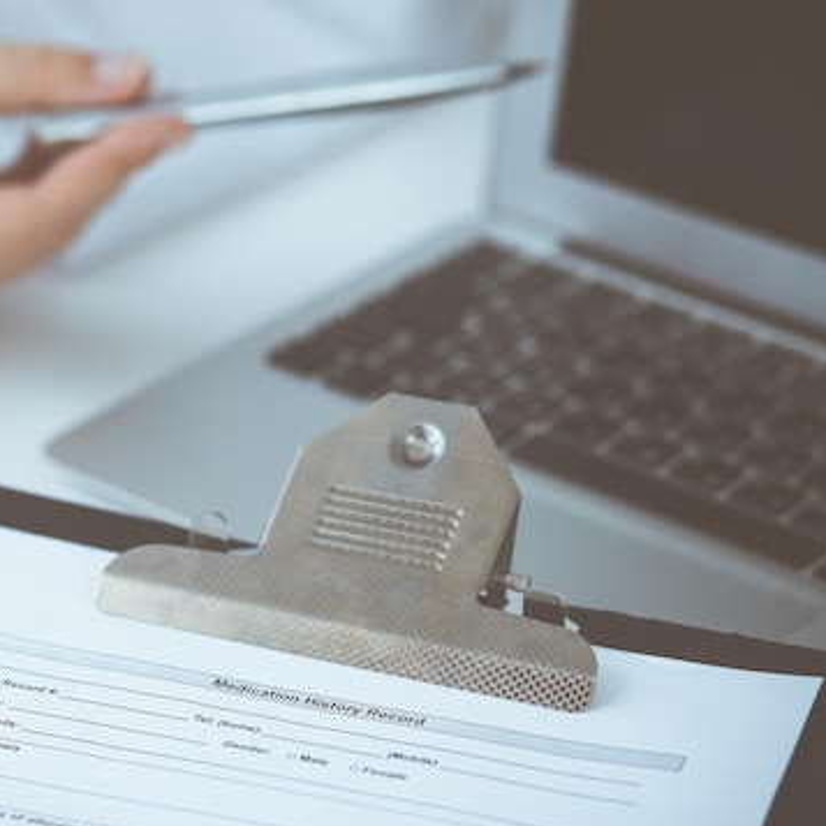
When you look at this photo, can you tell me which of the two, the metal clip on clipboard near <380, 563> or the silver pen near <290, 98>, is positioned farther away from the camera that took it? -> The silver pen.
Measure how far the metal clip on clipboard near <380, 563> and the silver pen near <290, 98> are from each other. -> About 191 millimetres.
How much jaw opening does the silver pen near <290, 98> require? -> About 9 millimetres.
